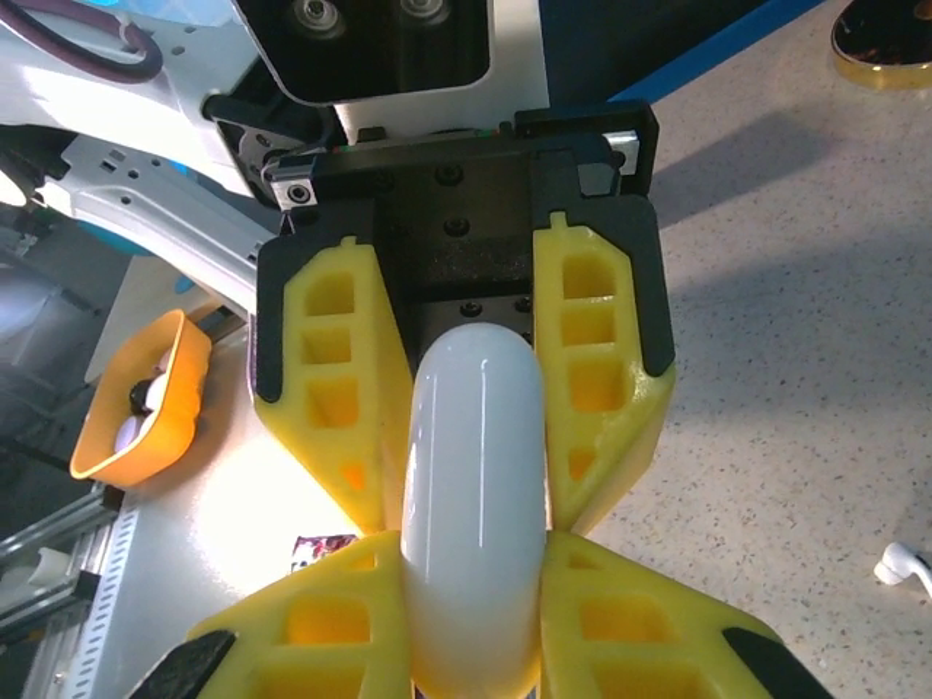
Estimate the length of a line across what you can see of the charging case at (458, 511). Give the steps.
Real span ≈ 2.0 cm
Endpoints: (404, 511), (545, 511)
Span in the image = 545 − 404 = 141 px
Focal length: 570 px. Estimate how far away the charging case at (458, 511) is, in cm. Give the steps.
Depth = focal length × real span ÷ span in the image = 570 × 2.0 ÷ 141 = 8.1 cm
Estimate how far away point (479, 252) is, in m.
0.147
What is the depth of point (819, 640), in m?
0.298
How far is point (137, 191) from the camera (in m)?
0.365
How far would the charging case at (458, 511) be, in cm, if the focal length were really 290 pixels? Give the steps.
Depth = focal length × real span ÷ span in the image = 290 × 2.0 ÷ 141 = 4.1 cm
